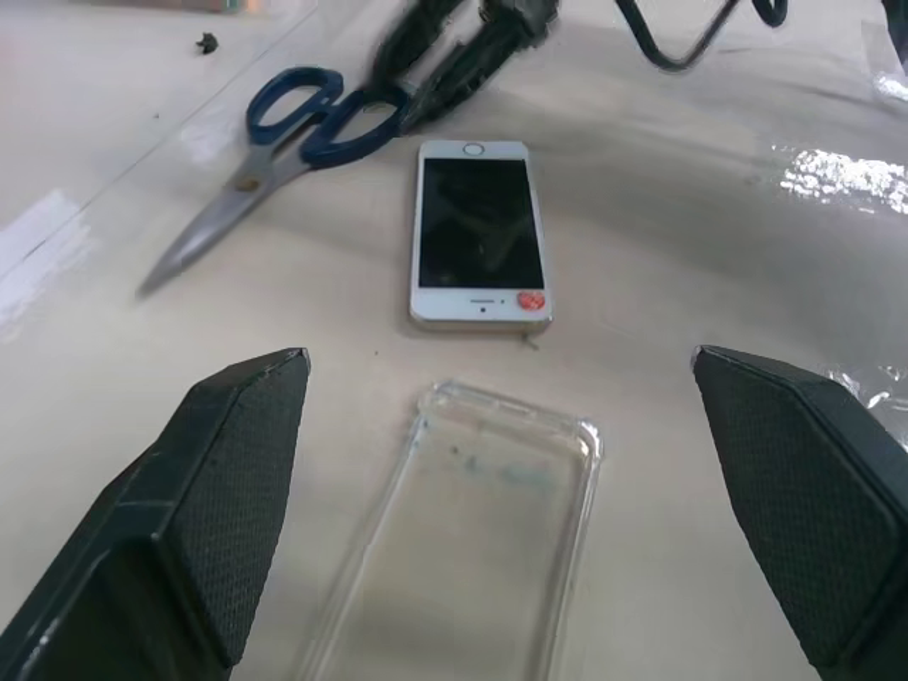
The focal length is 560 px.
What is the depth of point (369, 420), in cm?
18.6
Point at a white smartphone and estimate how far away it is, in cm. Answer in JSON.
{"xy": [477, 275], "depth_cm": 22.1}
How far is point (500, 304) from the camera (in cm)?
21.2
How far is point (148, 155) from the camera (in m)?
0.270
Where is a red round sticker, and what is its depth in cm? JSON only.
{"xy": [528, 298], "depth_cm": 21.3}
